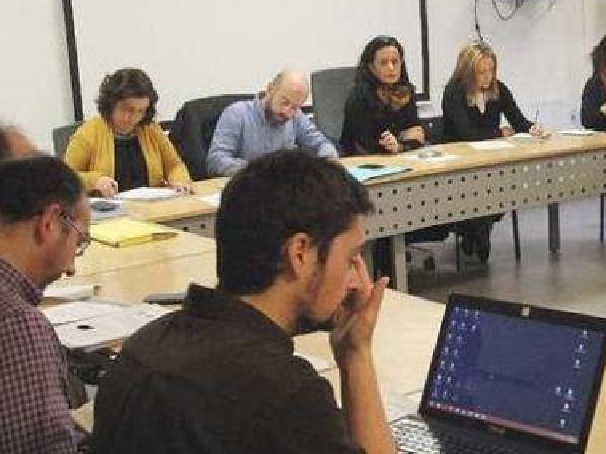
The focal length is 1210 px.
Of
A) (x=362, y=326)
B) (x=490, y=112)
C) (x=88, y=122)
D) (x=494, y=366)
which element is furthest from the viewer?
(x=490, y=112)

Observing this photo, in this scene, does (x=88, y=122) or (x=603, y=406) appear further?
(x=88, y=122)

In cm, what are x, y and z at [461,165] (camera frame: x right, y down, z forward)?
(66, -26, 503)

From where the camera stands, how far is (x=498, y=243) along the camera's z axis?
6530 millimetres

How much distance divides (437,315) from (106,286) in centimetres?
100

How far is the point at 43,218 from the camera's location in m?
2.17

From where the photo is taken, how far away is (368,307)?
1.68 meters

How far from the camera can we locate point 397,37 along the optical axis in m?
7.04

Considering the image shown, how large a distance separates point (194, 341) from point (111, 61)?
488 centimetres

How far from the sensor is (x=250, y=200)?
151 centimetres

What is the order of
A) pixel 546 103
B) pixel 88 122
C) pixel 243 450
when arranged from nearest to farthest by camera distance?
pixel 243 450, pixel 88 122, pixel 546 103

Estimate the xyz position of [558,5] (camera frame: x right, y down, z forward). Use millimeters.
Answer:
(1664, -1447, 7773)

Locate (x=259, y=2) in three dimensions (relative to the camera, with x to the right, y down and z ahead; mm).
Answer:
(-224, -1192, 6502)

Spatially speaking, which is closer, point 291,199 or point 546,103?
point 291,199

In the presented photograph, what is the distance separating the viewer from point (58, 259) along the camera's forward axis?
7.21 ft

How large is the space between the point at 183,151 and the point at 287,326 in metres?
4.06

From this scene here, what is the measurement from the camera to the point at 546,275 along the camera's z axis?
5.69m

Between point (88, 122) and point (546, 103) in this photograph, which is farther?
point (546, 103)

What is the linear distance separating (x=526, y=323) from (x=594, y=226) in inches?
198

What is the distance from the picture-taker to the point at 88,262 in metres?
3.59

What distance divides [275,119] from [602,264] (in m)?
1.80

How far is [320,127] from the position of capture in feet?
19.8

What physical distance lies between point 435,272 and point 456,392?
12.9 ft
